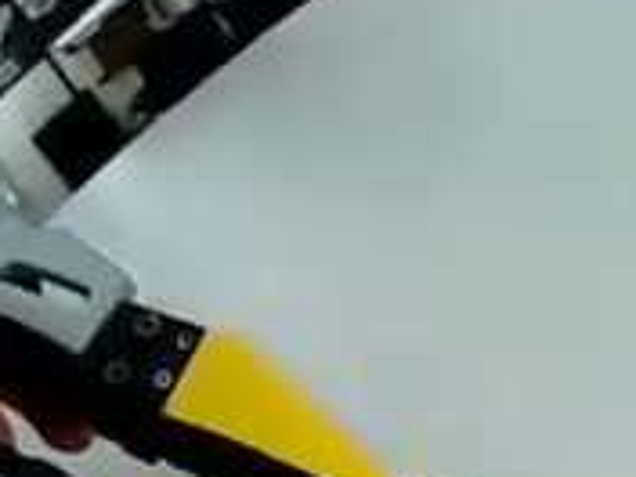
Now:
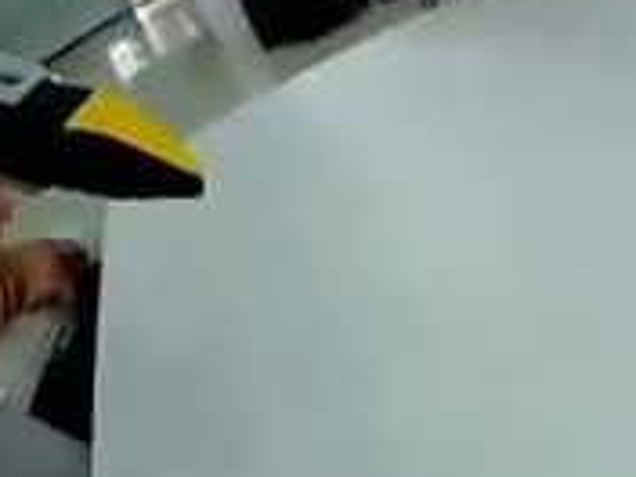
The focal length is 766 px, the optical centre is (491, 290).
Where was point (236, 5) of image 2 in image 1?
[43, 163]
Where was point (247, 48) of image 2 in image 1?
[65, 200]
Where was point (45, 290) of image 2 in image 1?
out of view
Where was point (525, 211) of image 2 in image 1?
[192, 272]
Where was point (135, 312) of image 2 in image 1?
out of view
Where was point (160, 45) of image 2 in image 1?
out of view
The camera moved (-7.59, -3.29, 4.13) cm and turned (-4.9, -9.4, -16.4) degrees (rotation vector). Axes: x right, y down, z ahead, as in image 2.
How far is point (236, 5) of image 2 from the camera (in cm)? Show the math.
In image 1: (43, 163)
Lens distortion: too large to triangulate
Estimated depth ≈ 305.0 cm
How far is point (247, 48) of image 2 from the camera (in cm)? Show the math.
In image 1: (65, 200)
Lens distortion: too large to triangulate
Estimated depth ≈ 315.6 cm
